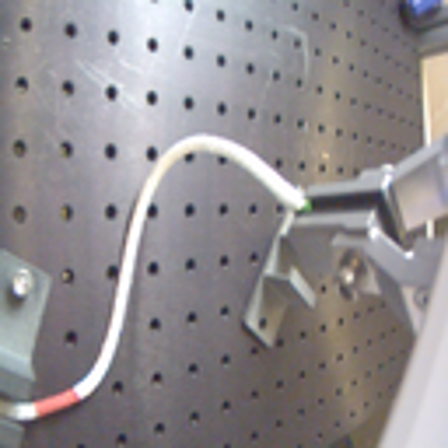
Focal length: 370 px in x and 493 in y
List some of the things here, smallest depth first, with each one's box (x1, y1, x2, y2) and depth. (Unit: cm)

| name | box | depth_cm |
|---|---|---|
| gray metal bracket | [0, 252, 52, 448] | 15.9 |
| gray metal bracket | [245, 214, 315, 346] | 24.5 |
| gray metal bracket | [416, 24, 448, 56] | 41.0 |

